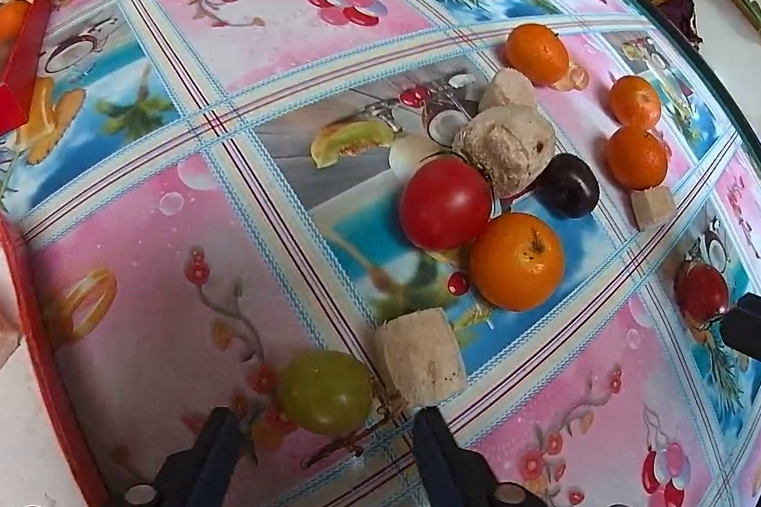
(1) 0.01 m wide hole, the beige chunk at (418, 352) pass or not
Yes or no?
Solution: No.
(2) From the camera, how far is the beige chunk at (418, 352)? I need it in m. Use a full sentence.
Solution: Judging by eye, the beige chunk at (418, 352) is 0.12 m from the camera.
